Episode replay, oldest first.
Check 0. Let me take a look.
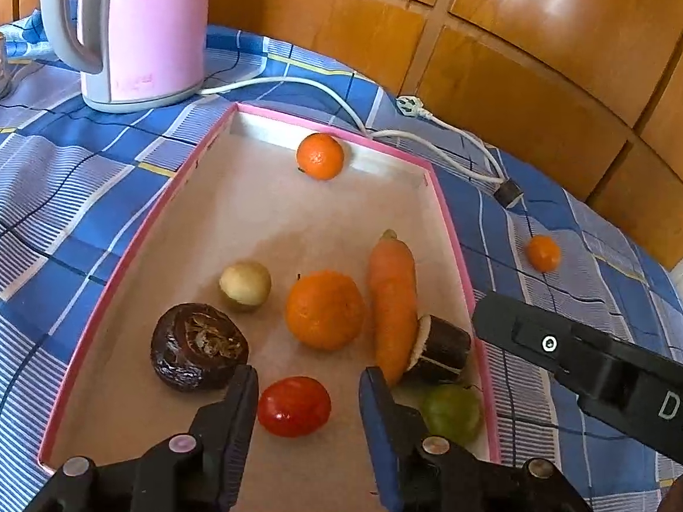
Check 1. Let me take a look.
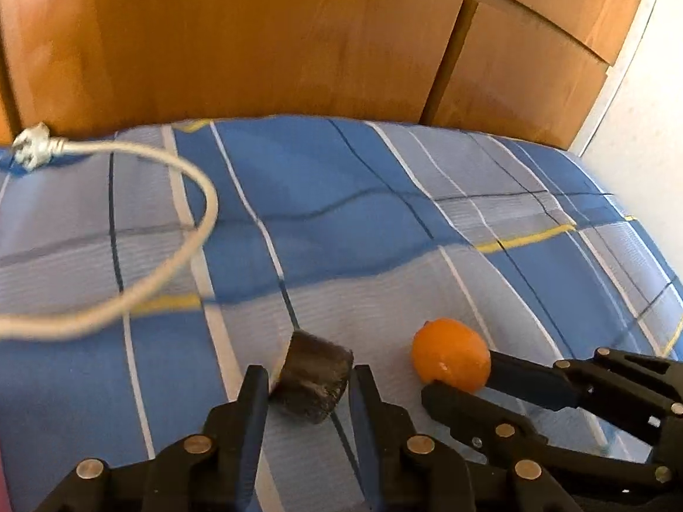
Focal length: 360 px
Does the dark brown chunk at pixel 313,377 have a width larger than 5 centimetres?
No
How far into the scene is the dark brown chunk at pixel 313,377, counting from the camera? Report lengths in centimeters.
~11.8 centimetres
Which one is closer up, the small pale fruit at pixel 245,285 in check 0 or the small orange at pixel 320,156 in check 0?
The small pale fruit
